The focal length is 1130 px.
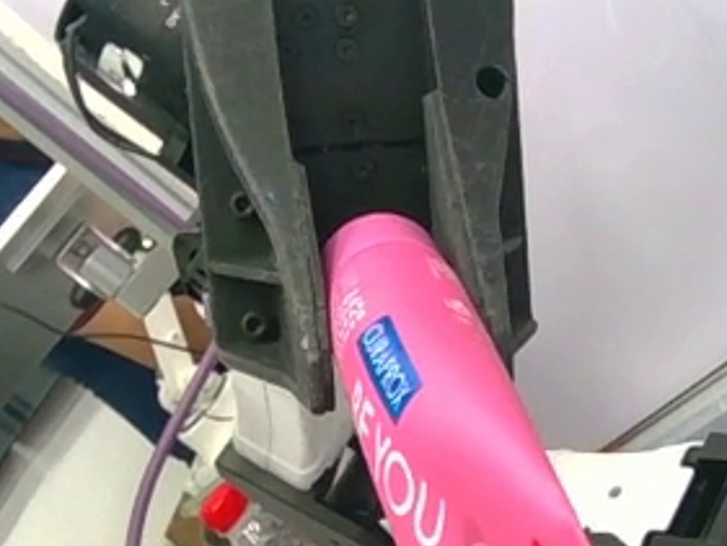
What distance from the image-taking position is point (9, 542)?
2557mm

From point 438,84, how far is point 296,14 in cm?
4.0

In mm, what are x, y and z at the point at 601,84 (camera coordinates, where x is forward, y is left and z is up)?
(704, -149, 116)

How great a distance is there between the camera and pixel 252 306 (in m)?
0.284

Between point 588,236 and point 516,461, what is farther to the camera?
point 588,236

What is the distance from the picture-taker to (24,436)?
107.73 inches

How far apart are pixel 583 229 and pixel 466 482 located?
0.632m

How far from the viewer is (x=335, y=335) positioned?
0.215 m

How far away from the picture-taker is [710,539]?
17.12 inches

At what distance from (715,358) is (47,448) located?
7.351 ft

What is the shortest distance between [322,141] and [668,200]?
0.493m

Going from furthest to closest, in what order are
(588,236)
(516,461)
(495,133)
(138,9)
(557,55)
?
(588,236) > (557,55) > (138,9) > (495,133) > (516,461)

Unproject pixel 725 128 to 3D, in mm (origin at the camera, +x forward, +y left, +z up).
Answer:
(700, -227, 90)

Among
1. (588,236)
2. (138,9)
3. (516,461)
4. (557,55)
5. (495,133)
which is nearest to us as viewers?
(516,461)

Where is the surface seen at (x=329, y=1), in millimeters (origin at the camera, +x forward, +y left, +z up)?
(285, 7, 65)

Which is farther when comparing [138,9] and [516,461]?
[138,9]

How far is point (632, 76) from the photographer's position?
2.286 ft

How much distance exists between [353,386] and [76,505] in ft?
8.732

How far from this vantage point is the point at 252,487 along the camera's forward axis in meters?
0.642

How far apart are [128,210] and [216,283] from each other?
19.87 inches

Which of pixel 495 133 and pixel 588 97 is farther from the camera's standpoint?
pixel 588 97

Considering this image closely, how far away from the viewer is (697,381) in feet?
2.623

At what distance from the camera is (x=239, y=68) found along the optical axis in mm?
264
